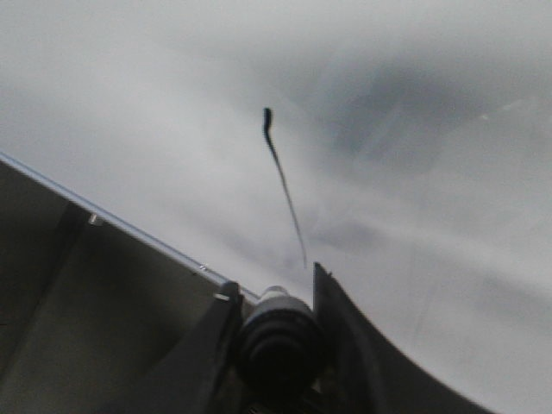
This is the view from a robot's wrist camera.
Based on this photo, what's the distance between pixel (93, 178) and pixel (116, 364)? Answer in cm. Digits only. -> 91.5
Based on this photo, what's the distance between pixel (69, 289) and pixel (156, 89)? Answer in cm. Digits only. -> 112.4
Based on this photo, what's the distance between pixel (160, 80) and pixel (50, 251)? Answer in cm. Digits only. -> 106.8
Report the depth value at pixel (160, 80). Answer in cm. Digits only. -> 19.1
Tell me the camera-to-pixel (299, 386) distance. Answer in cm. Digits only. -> 7.0
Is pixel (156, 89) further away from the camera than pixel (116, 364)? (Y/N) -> N
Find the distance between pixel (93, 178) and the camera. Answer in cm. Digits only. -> 30.6
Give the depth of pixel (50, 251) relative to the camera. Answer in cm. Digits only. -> 110.3
